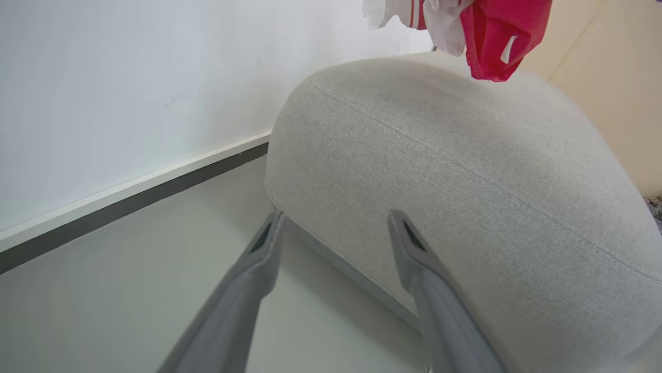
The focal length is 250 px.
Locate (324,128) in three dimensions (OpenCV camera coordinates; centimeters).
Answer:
(-1.0, -9.4, 34.5)

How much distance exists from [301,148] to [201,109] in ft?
0.928

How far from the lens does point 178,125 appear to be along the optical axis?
48.8cm

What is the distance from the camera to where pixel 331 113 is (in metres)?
0.342

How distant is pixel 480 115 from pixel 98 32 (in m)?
0.524

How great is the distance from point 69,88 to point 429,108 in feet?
1.603

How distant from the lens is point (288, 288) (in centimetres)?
47.7

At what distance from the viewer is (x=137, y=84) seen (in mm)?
389

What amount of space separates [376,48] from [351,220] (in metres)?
0.827

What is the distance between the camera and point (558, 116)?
15.30 inches

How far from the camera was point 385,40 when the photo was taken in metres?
0.948

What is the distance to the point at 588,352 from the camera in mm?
259

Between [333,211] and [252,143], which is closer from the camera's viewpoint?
[333,211]

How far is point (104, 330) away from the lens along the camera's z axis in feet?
1.135

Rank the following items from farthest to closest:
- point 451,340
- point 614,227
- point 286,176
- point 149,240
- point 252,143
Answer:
point 252,143 → point 149,240 → point 286,176 → point 614,227 → point 451,340

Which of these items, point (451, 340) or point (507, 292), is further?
point (507, 292)

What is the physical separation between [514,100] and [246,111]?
548mm

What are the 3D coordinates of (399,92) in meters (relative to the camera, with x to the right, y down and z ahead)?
(0.095, -0.146, 0.351)

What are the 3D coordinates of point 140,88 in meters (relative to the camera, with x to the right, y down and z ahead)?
(-0.310, -0.176, 0.397)

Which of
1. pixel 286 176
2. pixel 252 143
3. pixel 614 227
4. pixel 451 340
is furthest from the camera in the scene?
pixel 252 143

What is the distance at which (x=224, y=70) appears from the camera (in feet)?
1.645

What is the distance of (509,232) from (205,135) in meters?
0.577

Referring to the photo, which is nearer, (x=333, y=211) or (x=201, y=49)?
(x=333, y=211)
